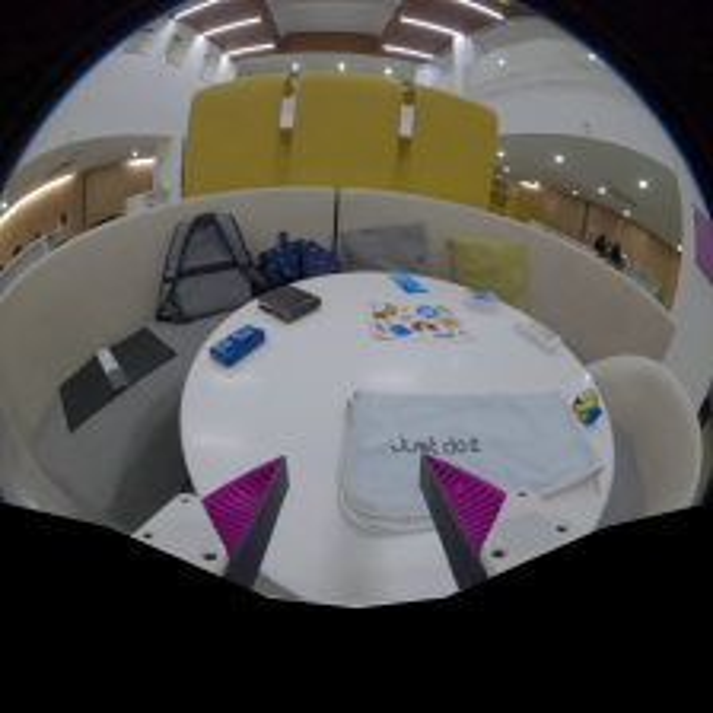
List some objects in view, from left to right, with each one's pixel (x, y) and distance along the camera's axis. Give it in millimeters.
- gray backpack: [208, 268], 982 mm
- blue packet: [233, 348], 425 mm
- black folder: [288, 303], 553 mm
- colorful sticker sheet: [389, 319], 579 mm
- gray cushion: [393, 249], 1210 mm
- blue packet: [405, 281], 759 mm
- blue packet: [485, 297], 657 mm
- yellow green cushion: [498, 265], 1171 mm
- light blue cloth bag: [533, 440], 322 mm
- white box: [539, 335], 550 mm
- blue and yellow package: [587, 409], 358 mm

